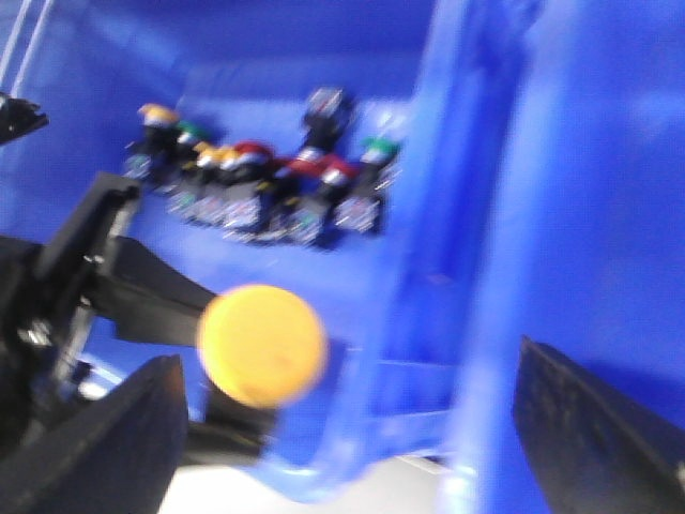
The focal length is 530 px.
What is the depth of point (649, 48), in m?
0.33
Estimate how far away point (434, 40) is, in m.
0.25
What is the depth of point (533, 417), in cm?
10.7
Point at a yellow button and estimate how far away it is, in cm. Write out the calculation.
Location: (260, 334)
Edges: (238, 288), (286, 402)
Apparent span = √((286 − 238)² + (402 − 288)²) = 124 px
Real span ≈ 3.9 cm
Distance from the camera = focal length × real span ÷ apparent span = 530 × 3.9 ÷ 124 = 16.7 cm
